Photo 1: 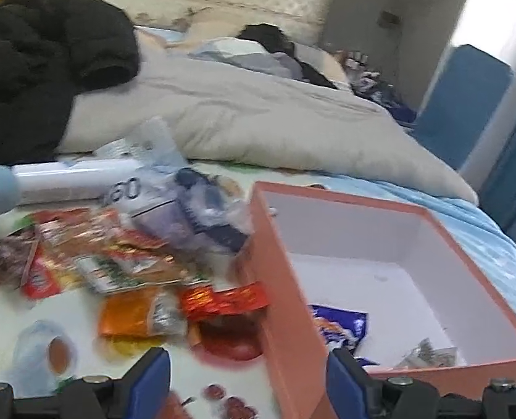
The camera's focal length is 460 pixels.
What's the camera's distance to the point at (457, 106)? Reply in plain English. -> From the viewpoint of this photo, the point at (457, 106) is 73 inches away.
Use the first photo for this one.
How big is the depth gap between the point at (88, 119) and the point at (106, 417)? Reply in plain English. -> The depth gap between the point at (106, 417) and the farther point at (88, 119) is 27 inches.
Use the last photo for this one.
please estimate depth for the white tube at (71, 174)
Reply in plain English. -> The white tube at (71, 174) sits 25 inches from the camera.
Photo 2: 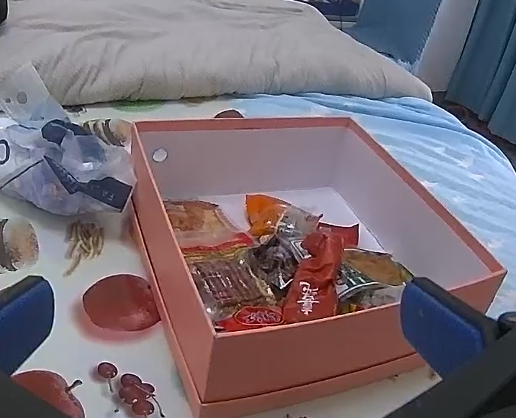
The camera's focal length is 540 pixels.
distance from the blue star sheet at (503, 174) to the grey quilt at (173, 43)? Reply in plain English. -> The blue star sheet at (503, 174) and the grey quilt at (173, 43) are 27 inches apart.
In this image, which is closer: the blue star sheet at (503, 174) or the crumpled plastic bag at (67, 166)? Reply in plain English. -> When the blue star sheet at (503, 174) and the crumpled plastic bag at (67, 166) are compared by distance to the camera, the closer is the crumpled plastic bag.
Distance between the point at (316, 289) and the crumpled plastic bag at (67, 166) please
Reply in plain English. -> Measured in 3D, the distance from the point at (316, 289) to the crumpled plastic bag at (67, 166) is 12 inches.
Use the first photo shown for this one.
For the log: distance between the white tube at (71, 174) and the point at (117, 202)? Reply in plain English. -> The vector from the white tube at (71, 174) to the point at (117, 202) has a length of 3 inches.
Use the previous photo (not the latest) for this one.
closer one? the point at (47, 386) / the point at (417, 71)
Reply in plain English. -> Between the point at (47, 386) and the point at (417, 71), the one that comes first in depth is the point at (47, 386).
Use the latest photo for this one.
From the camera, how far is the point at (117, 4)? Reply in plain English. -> The distance between the lens and the point at (117, 4) is 42 inches.
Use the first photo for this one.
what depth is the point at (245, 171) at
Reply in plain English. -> The photo places the point at (245, 171) at a depth of 36 inches.
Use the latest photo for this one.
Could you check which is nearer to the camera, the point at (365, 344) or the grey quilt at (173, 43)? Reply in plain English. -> The nearer to the camera, of the point at (365, 344) and the grey quilt at (173, 43), is the point at (365, 344).
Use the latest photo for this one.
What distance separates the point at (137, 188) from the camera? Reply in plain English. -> The point at (137, 188) has a depth from the camera of 24 inches.
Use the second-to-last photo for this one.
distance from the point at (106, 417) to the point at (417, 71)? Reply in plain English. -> The Euclidean distance from the point at (106, 417) to the point at (417, 71) measures 89 inches.
